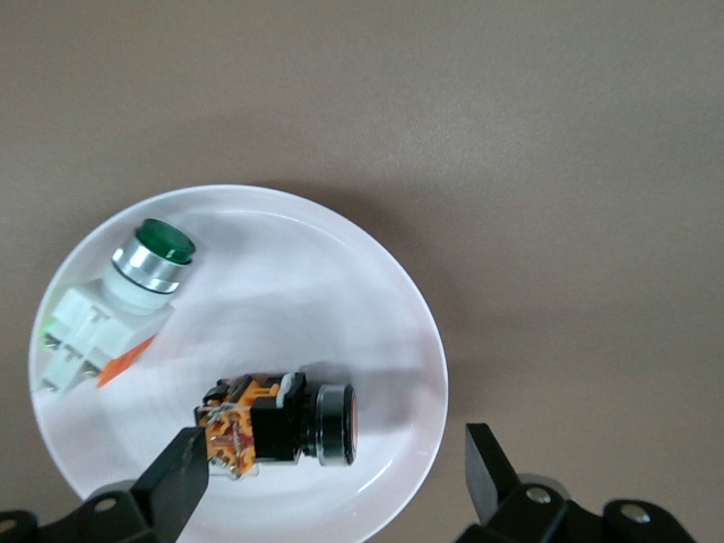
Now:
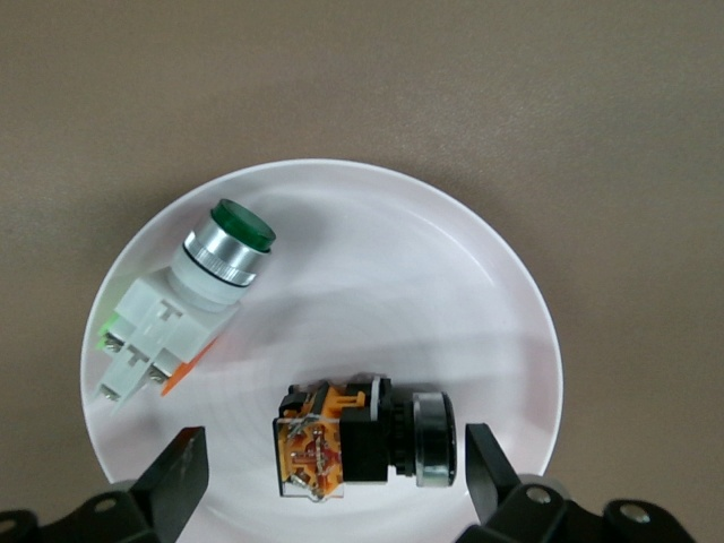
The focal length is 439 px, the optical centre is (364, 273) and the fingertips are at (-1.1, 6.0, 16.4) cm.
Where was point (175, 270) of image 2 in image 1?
[106, 281]
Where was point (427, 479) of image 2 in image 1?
[327, 458]
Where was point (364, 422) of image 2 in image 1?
[271, 409]
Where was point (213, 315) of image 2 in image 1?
[139, 317]
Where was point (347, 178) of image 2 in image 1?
[259, 200]
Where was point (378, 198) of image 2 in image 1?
[289, 217]
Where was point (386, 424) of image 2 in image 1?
[290, 411]
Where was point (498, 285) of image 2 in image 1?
[395, 292]
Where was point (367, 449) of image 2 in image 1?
[275, 433]
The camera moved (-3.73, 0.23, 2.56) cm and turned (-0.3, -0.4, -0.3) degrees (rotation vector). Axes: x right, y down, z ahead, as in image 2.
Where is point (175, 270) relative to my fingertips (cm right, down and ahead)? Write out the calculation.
Match in image 1: (106, 281)
Lens distortion: small
Corrected for the turn = (106, 281) rotated by (0.3, 0.4, 0.3) degrees = (110, 277)
Parallax in x = 110 - 175 = -65 px
Pixels from centre = 110 - 364 = -254 px
Depth = (focal length * move right - pixels from centre * move ahead) / parallax = (439 * (-3.73) - (-254) * 2.56) / (-65) = (-1637.47 - (-650.24)) / (-65) = -987.23 / (-65) = 15.2 cm
Right of the camera = (x - centre x) * depth / focal length = (175 - 364) * 15.2 / 439 = -6.5 cm
Down from the camera = (y - centre y) * depth / focal length = (270 - 273) * 15.2 / 439 = -0.1 cm
Offset = (right, down, depth) - fingertips = (-6.5, -0.1, 15.2) - (-1.1, 6.0, 16.4) = (-5.4, -6.1, -1.2) cm
Would the fingertips close on that exact spot? no
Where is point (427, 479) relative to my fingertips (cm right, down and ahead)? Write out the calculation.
Match in image 1: (327, 458)
Lens distortion: small
Corrected for the turn = (327, 458) rotated by (0.3, 0.4, 0.3) degrees = (329, 455)
Parallax in x = 329 - 427 = -98 px
Pixels from centre = 329 - 364 = -35 px
Depth = (focal length * move right - pixels from centre * move ahead) / parallax = (439 * (-3.73) - (-35) * 2.56) / (-98) = (-1637.47 - (-89.6)) / (-98) = -1547.87 / (-98) = 15.8 cm
Right of the camera = (x - centre x) * depth / focal length = (427 - 364) * 15.8 / 439 = 2.3 cm
Down from the camera = (y - centre y) * depth / focal length = (479 - 273) * 15.8 / 439 = 7.4 cm
Offset = (right, down, depth) - fingertips = (2.3, 7.4, 15.8) - (-1.1, 6.0, 16.4) = (3.4, 1.4, -0.6) cm
Would the fingertips close on that exact spot? maybe
